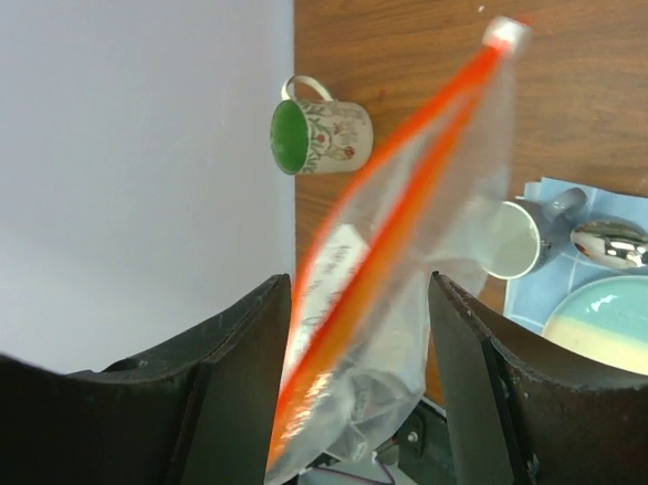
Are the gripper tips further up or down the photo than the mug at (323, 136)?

down

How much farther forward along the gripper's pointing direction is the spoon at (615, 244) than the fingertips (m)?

0.139 m

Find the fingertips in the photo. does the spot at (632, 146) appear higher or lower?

higher

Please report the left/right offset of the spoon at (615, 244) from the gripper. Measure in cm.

21.3 cm right

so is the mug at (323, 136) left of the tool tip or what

yes

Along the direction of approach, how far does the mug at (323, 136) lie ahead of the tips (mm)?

370 mm

